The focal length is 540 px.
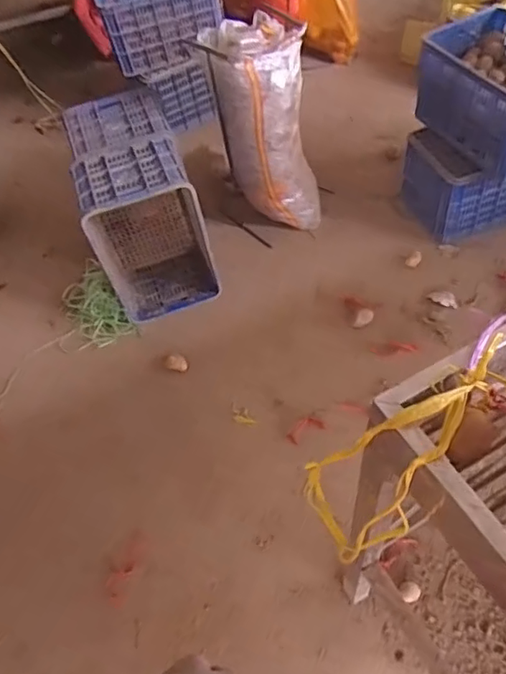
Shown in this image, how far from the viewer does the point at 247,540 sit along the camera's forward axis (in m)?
1.472

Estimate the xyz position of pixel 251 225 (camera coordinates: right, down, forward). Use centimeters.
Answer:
(-0.3, -45.4, 225.5)

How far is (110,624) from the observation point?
4.581 ft

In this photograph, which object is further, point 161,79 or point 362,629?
point 161,79

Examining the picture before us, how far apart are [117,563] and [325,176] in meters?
1.742

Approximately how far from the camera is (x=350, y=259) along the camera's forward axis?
6.594 feet

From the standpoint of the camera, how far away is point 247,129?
5.978 feet

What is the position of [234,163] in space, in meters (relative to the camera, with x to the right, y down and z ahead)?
(-0.063, -0.614, 1.967)

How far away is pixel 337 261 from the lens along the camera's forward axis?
2.009 m

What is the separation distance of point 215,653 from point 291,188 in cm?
154.6

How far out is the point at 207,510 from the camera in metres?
1.541

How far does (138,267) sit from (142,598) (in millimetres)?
1160

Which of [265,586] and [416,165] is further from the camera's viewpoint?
[416,165]

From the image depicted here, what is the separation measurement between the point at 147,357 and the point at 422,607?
115.2 cm

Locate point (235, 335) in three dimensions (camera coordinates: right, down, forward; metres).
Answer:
(-0.062, -0.005, 1.935)

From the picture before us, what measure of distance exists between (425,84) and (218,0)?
1.045m

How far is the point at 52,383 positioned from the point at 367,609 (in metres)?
1.207

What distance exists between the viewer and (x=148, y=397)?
181.7 centimetres

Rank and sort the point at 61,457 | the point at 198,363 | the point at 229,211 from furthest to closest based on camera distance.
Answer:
the point at 229,211, the point at 198,363, the point at 61,457

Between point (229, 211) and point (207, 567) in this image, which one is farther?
point (229, 211)

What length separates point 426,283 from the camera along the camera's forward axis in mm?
1890

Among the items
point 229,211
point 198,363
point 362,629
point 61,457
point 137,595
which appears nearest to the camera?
point 362,629

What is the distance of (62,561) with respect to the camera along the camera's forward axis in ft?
4.929
